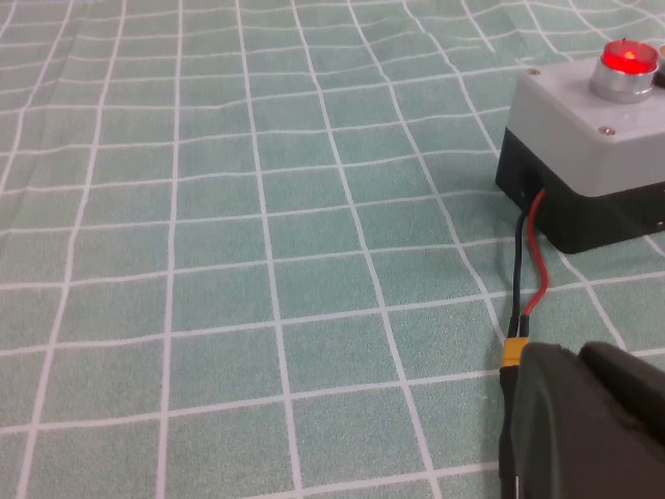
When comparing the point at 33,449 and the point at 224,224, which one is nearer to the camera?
the point at 33,449

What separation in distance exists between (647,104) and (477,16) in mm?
263

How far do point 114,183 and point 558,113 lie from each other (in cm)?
23.9

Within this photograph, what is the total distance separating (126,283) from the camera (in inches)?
11.91

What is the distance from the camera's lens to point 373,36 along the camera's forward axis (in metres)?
0.496

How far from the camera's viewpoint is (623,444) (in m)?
0.081

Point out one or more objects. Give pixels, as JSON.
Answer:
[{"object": "yellow connector", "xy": [513, 356]}]

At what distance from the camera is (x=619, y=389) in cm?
9.6

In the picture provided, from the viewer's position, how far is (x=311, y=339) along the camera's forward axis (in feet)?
0.905

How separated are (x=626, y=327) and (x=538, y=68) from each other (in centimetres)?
13.5

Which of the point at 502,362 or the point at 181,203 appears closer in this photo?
the point at 502,362

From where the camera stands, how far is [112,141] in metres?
0.390

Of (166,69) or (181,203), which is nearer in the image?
(181,203)

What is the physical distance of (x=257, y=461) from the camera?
0.234 meters

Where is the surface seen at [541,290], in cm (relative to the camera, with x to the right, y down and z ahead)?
(10.0, 1.5, 29.4)

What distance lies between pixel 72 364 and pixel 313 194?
15.3 centimetres

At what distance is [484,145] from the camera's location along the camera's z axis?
0.384 meters

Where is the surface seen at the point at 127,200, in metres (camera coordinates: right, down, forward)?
(-0.109, -0.032, 0.349)
